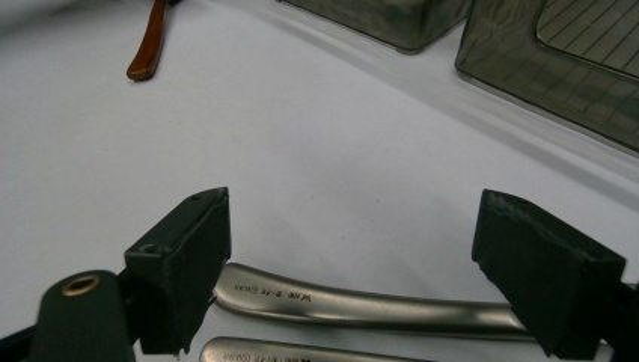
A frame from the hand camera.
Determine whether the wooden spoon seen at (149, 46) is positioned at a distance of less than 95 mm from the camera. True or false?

false

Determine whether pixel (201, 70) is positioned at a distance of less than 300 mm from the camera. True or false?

true

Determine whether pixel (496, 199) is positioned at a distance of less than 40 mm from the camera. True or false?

false

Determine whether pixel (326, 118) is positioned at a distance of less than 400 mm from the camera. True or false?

true

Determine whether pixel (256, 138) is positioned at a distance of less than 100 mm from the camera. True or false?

false

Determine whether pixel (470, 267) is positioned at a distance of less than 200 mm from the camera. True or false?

true

